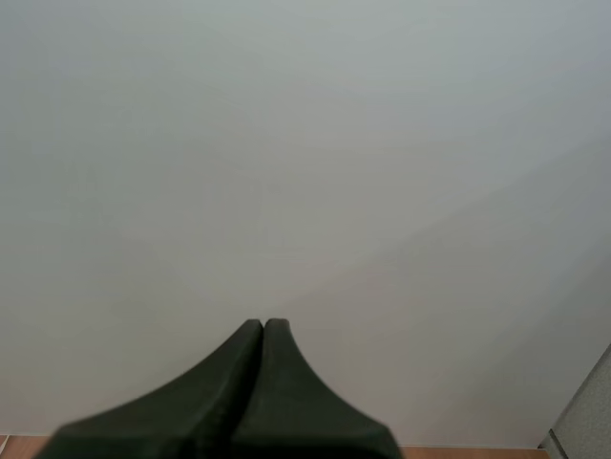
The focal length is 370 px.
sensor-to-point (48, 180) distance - 343 mm
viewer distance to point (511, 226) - 375 mm
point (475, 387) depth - 529 mm
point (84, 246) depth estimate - 387 mm
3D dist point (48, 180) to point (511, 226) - 453 mm
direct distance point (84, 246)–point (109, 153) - 118 mm
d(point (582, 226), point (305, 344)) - 338 mm
